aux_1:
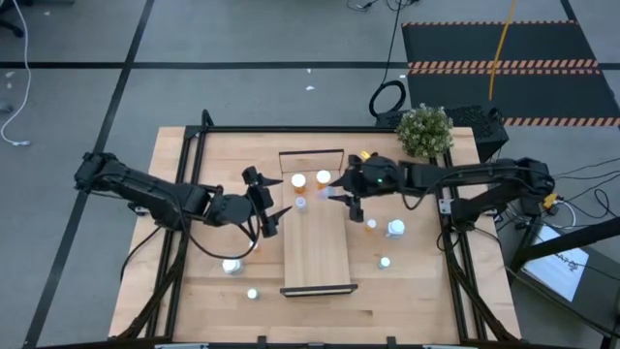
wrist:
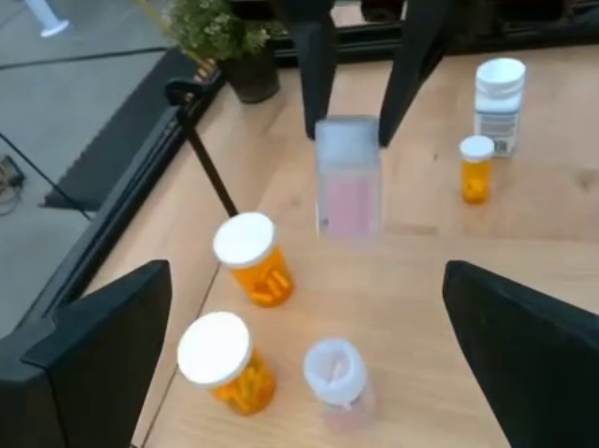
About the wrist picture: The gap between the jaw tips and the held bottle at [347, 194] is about 11.0 centimetres.
